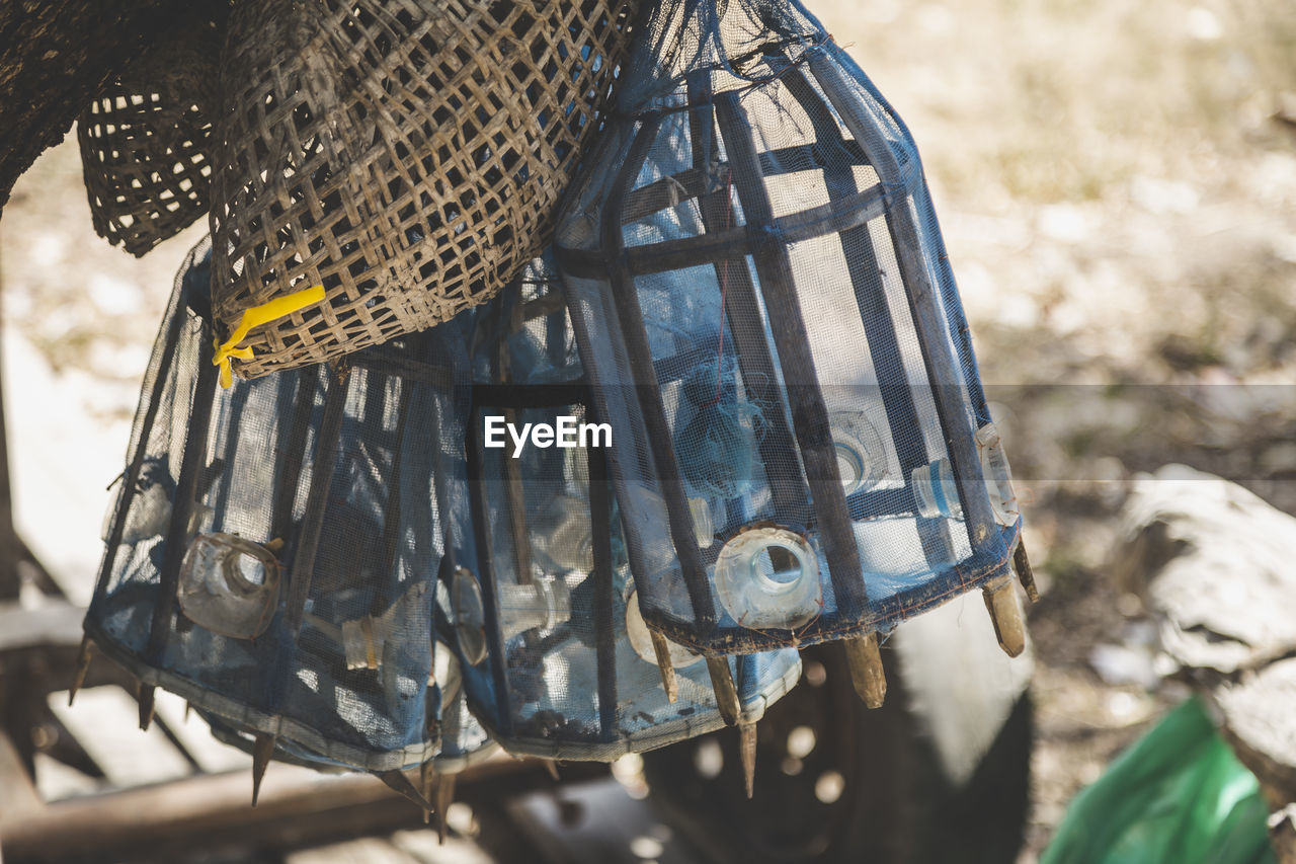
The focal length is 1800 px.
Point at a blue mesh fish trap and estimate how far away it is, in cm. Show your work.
Location: (284, 543)
Endpoints: (207, 246), (315, 757)
Apparent size = √((315 - 207)² + (757 - 246)²) = 522 px
Actual size ≈ 31.0 cm
Distance from the camera = focal length · actual size / apparent size = 1800 · 31.0 / 522 = 106.9 cm
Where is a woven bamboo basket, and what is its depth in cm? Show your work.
Location: (152, 142)
Endpoints: (120, 245), (217, 12)
Apparent size = √((217 - 120)² + (245 - 12)²) = 252 px
Actual size ≈ 15.7 cm
Distance from the camera = focal length · actual size / apparent size = 1800 · 15.7 / 252 = 112.1 cm
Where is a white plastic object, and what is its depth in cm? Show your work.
Location: (768, 578)
Endpoints: (722, 548), (819, 611)
Apparent size = √((819 - 722)² + (611 - 548)²) = 116 px
Actual size ≈ 6.1 cm
Distance from the camera = focal length · actual size / apparent size = 1800 · 6.1 / 116 = 94.7 cm
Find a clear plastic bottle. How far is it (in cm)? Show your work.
Location: (947, 489)
Endpoints: (914, 495), (1011, 472)
Apparent size = √((1011 - 914)² + (495 - 472)²) = 100 px
Actual size ≈ 5.4 cm
Distance from the camera = focal length · actual size / apparent size = 1800 · 5.4 / 100 = 97.2 cm
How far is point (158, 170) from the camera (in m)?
1.12
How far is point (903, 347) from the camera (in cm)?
96.5
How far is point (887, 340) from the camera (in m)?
0.96
